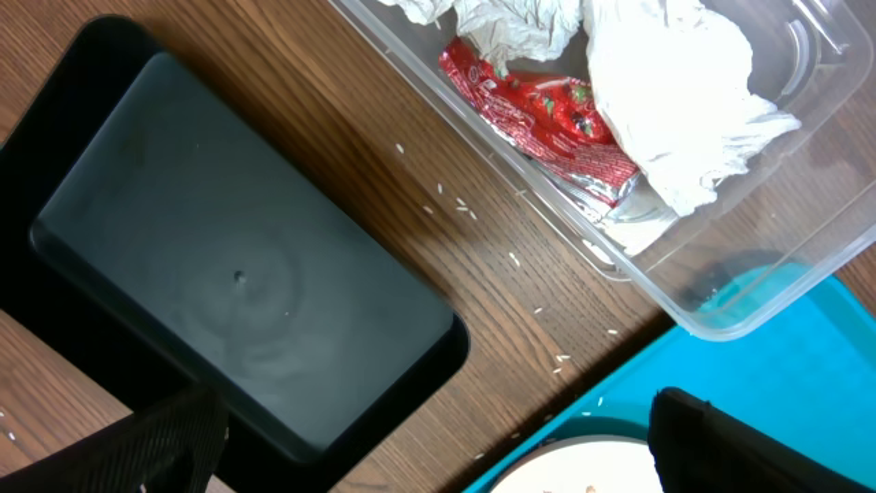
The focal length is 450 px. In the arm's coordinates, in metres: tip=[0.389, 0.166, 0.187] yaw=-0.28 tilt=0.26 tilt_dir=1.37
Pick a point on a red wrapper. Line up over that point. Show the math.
Red wrapper: pixel (537, 107)
Where the gripper would land: (444, 242)
Error right in the image ≈ 0.048 m
Error up in the image ≈ 0.079 m
Image right, in the arm's axes = (cos(yaw), sin(yaw)) = (cos(-0.28), sin(-0.28)) = (0.961, -0.276)
Image up, in the arm's axes = (-sin(yaw), cos(yaw)) = (0.276, 0.961)
Move = error right * image right + error up * image up = 0.048 * (0.961, -0.276) + 0.079 * (0.276, 0.961) = (0.068, 0.063) m
New position = tip + move = (0.389, 0.166) + (0.068, 0.063) = (0.457, 0.229) m
Length of the move = sqrt(0.068^2 + 0.063^2) = 0.093 m
Lined up before moving (within 0.02 m)? 0.093 >= 0.02, so no
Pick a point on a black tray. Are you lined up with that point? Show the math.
Black tray: pixel (134, 364)
Where the gripper would land: (444, 242)
Error right in the image ≈ -0.210 m
Error up in the image ≈ -0.085 m
Image right, in the arm's axes = (cos(yaw), sin(yaw)) = (cos(-0.28), sin(-0.28)) = (0.961, -0.276)
Image up, in the arm's axes = (-sin(yaw), cos(yaw)) = (0.276, 0.961)
Move = error right * image right + error up * image up = -0.210 * (0.961, -0.276) + (-0.085) * (0.276, 0.961) = (-0.225, -0.024) m
New position = tip + move = (0.389, 0.166) + (-0.225, -0.024) = (0.164, 0.142) m
Length of the move = sqrt((-0.225)^2 + (-0.024)^2) = 0.226 m
Lined up (within 0.02 m)? 0.226 >= 0.02, so no
